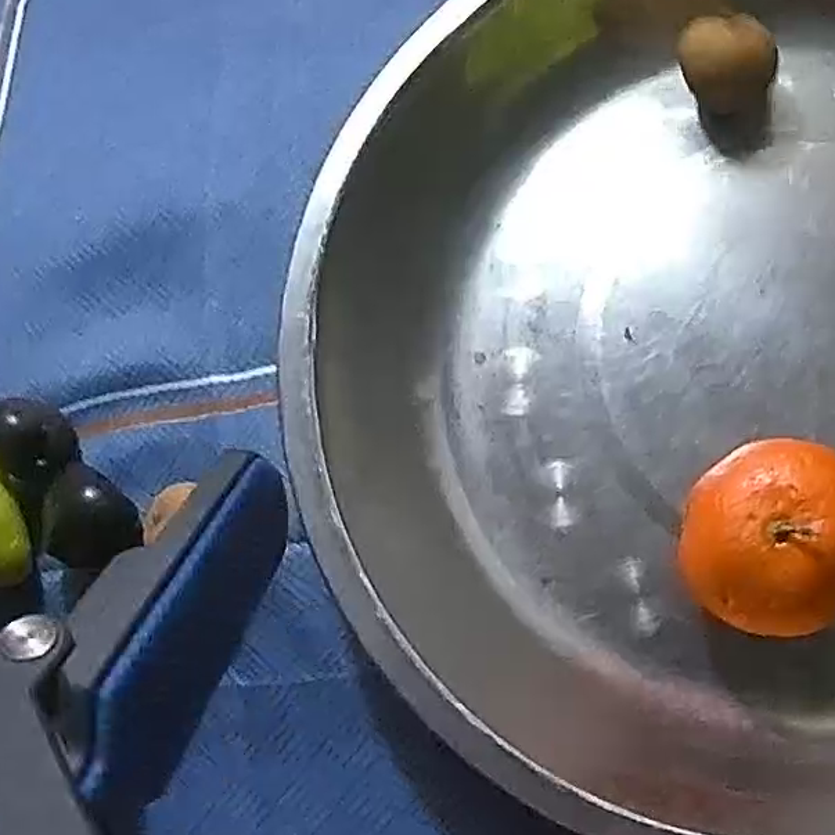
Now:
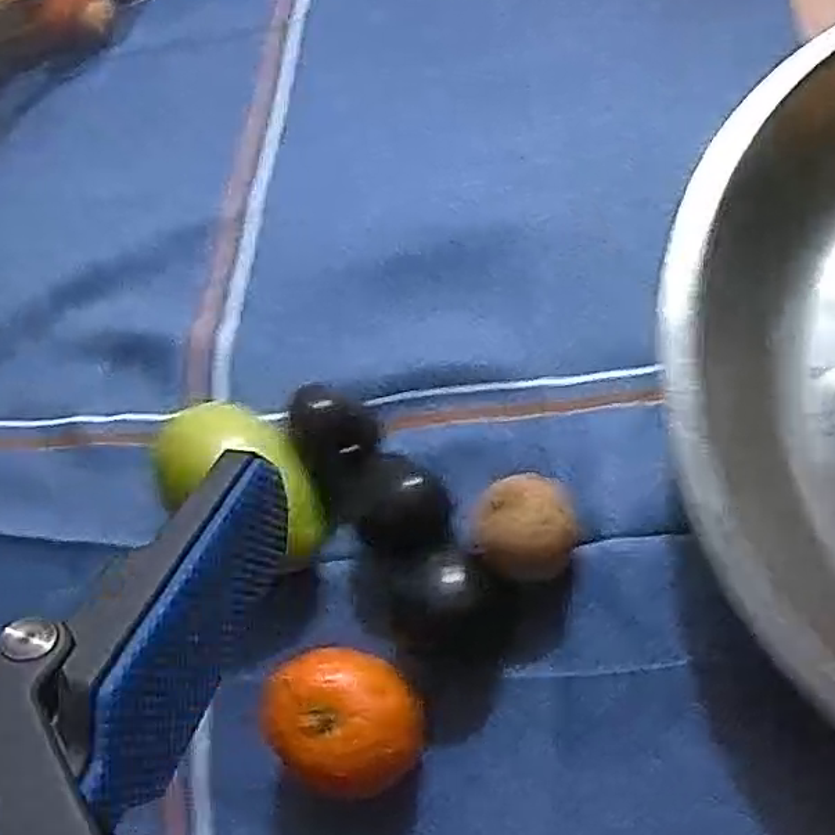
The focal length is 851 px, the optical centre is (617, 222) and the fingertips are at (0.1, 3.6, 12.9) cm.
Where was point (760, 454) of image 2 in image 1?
[401, 458]
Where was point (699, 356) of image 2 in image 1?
[313, 357]
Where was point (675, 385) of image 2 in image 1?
[288, 390]
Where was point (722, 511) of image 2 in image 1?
[334, 532]
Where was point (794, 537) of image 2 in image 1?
[438, 551]
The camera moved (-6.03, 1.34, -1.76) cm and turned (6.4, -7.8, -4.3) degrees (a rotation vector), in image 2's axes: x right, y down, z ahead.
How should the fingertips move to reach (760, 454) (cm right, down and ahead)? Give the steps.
Same point in image 1: (401, 458)
Lens distortion: small
Without the rotation = (401, 458) rotated by (-6.4, 7.8, 4.3) degrees = (495, 543)
Disparity in x = 495 - 760 = -265 px
Pixels from centre = 495 - 617 = -122 px
Depth = (focal length * move right - pixels from centre * move ahead) / disparity = (851 * (-6.03) - (-122) * (-1.76)) / (-265) = (-5131.53 - 214.72) / (-265) = -5346.25 / (-265) = 20.2 cm
Right of the camera: about 3.5 cm
Down from the camera: about 5.7 cm
Offset = (right, down, depth) - fingertips = (3.5, 5.7, 20.2) - (0.1, 3.6, 12.9) = (3.4, 2.1, 7.3) cm
If I closed now, would that point be between the fingertips? no
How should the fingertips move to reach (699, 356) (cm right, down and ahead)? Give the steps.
Same point in image 1: (313, 357)
Lens distortion: significant, but it mostly cancels in the depth
Without the rotation = (313, 357) rotated by (-6.4, 7.8, 4.3) degrees = (421, 431)
Disparity in x = 421 - 699 = -278 px
Pixels from centre = 421 - 617 = -196 px
Depth = (focal length * move right - pixels from centre * move ahead) / disparity = (851 * (-6.03) - (-196) * (-1.76)) / (-278) = (-5131.53 - 344.96) / (-278) = -5476.49 / (-278) = 19.7 cm
Right of the camera = (x - centre x) * depth / focal length = (699 - 617) * 19.7 / 851 = 1.9 cm
Down from the camera = (y - centre y) * depth / focal length = (356 - 222) * 19.7 / 851 = 3.1 cm
Offset = (right, down, depth) - fingertips = (1.9, 3.1, 19.7) - (0.1, 3.6, 12.9) = (1.8, -0.5, 6.8) cm
If I closed now, would that point be between the fingertips? no
